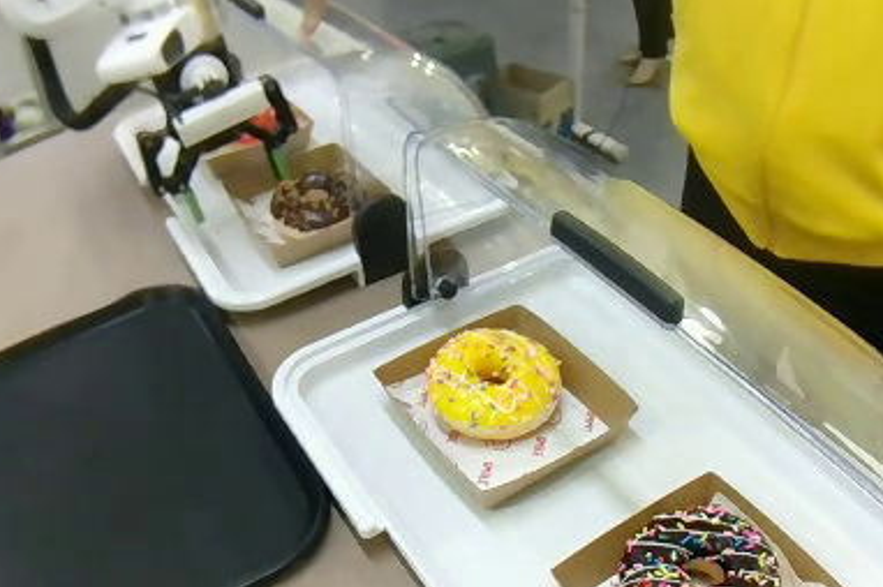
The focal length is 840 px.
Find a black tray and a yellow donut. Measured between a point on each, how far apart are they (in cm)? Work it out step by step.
Black tray: at (128, 486), depth ≈ 56.2 cm
Yellow donut: at (493, 377), depth ≈ 58.3 cm
Difference across the image ≈ 27.3 cm
Depth difference = 58.3 − 56.2 = 2.1 cm
Total distance = √(difference across the image² + depth difference²) = √(27.3² + 2.1²) = 27.4 cm
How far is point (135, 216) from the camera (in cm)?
82.2
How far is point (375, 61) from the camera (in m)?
0.623
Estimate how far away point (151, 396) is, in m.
0.627
